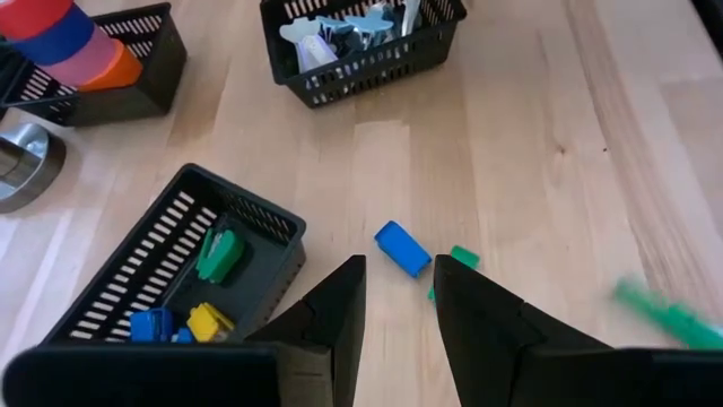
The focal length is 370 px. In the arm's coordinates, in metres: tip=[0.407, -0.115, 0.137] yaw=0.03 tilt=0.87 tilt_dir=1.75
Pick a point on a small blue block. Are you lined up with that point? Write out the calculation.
Small blue block: at (403, 249)
Going straight down, the gripper lands at: (422, 345)
Error right in the picture ≈ -0.006 m
Error up in the picture ≈ 0.057 m
Picture right, in the arm's axes = (cos(yaw), sin(yaw)) = (cos(0.03), sin(0.03)) = (1.000, 0.030)
Picture up, in the arm's axes = (-sin(yaw), cos(yaw)) = (-0.030, 1.000)
Move = error right × picture right + error up × picture up = -0.006 × (1.000, 0.030) + 0.057 × (-0.030, 1.000) = (-0.008, 0.057) m
New position = tip + move = (0.407, -0.115) + (-0.008, 0.057) = (0.399, -0.058) m
Length of the move = √((-0.008)² + 0.057²) = 0.058 m
Lined up (within 0.02 m)? 0.058 ≥ 0.02, so no
